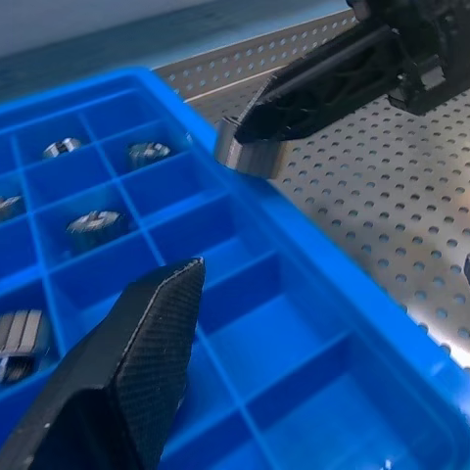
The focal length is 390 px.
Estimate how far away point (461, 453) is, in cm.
11.3
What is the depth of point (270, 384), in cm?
14.1
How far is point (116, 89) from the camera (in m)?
0.300
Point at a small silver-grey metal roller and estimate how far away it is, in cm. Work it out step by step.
Location: (98, 227)
Endpoints: (72, 238), (124, 216)
Span in pixels = √((124 − 72)² + (238 − 216)²) = 56 px
Actual span ≈ 3.1 cm
Distance from the camera = focal length × actual span / span in pixels = 390 × 3.1 / 56 = 21.6 cm
